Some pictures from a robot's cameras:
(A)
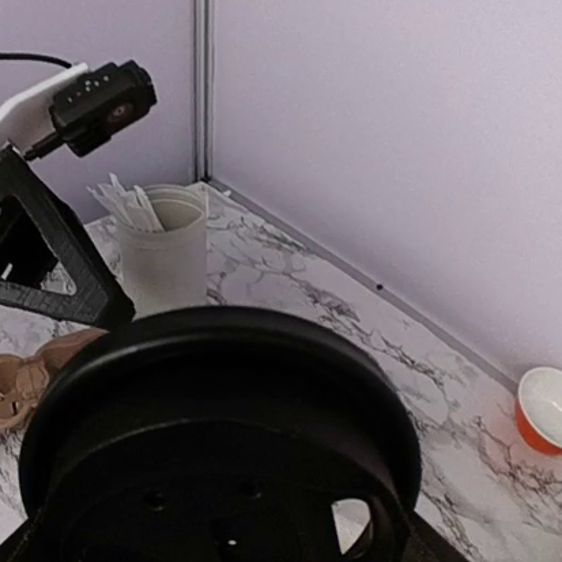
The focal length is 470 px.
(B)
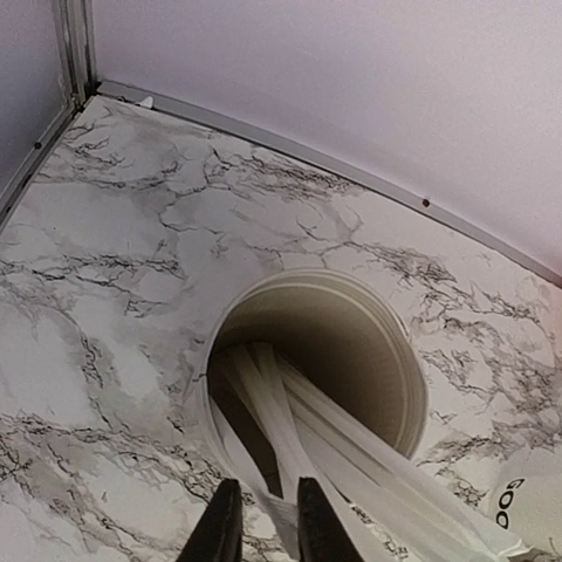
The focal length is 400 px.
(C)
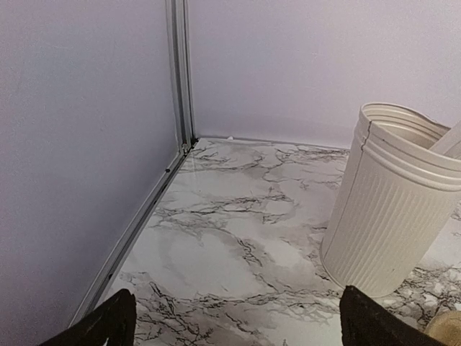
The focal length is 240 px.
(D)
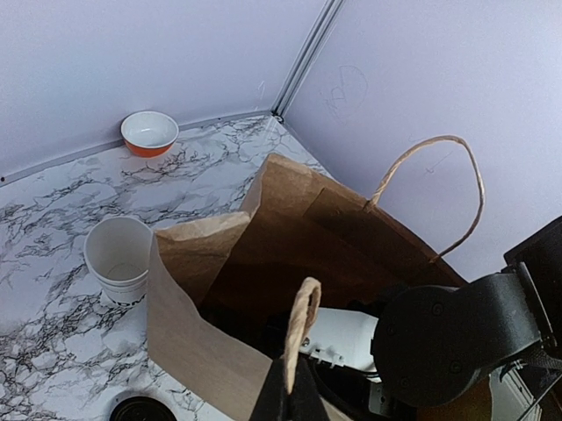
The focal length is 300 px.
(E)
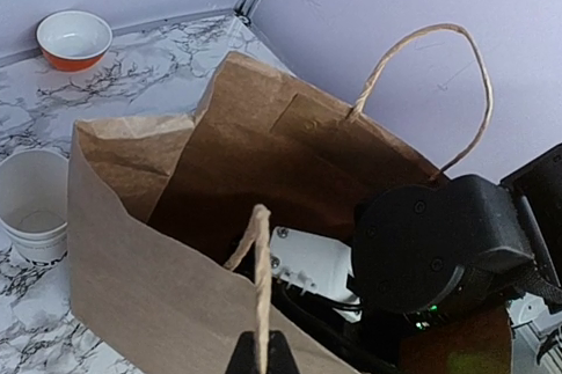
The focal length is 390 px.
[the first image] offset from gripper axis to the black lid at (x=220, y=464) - Left by 0.0 cm, up by 3.1 cm
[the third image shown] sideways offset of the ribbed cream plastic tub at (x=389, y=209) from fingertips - Right by 10.6 cm
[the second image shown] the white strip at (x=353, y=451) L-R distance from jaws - Right by 3.7 cm
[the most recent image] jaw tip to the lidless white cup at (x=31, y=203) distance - 35.3 cm
